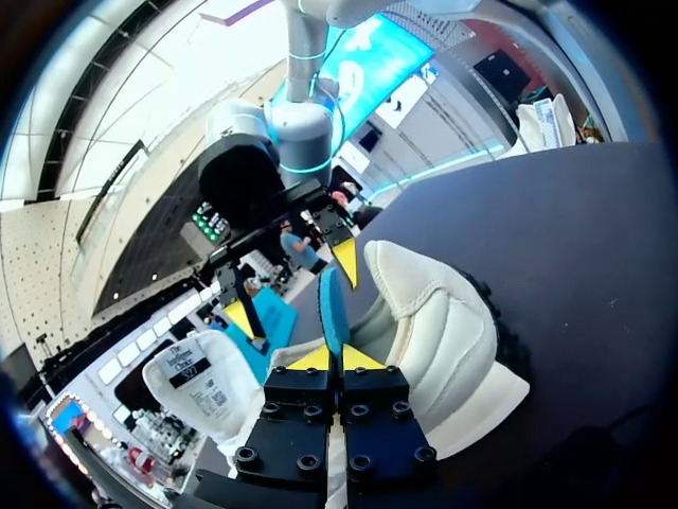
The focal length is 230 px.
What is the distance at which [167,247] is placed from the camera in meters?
5.709

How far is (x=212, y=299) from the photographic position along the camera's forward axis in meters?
6.171

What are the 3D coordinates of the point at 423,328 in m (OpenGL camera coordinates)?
(0.036, -0.028, -0.085)

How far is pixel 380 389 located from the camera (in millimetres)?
69

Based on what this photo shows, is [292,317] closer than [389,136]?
Yes

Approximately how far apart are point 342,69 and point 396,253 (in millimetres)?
1518

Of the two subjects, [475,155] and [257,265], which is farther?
[257,265]

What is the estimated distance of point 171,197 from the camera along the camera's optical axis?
4769 millimetres

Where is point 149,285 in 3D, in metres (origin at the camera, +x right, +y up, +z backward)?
(-5.920, -0.819, -5.241)

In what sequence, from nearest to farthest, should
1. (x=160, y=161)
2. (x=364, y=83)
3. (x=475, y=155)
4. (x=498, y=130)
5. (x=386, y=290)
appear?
(x=386, y=290) < (x=364, y=83) < (x=498, y=130) < (x=475, y=155) < (x=160, y=161)

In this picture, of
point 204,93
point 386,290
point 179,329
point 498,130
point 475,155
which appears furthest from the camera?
point 179,329

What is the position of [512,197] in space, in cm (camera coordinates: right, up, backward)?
(24.0, 8.5, -22.9)

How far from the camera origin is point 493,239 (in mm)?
217

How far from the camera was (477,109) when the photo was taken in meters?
1.186

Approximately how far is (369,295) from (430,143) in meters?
4.191

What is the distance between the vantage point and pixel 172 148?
4.088m

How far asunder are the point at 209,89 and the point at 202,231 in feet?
14.040

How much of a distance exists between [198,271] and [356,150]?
5994 millimetres

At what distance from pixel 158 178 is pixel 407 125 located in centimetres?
605.9

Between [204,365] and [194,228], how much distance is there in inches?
293.44

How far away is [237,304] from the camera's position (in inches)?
6.75

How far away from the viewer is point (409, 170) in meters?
4.651

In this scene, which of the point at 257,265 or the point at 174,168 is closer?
the point at 174,168
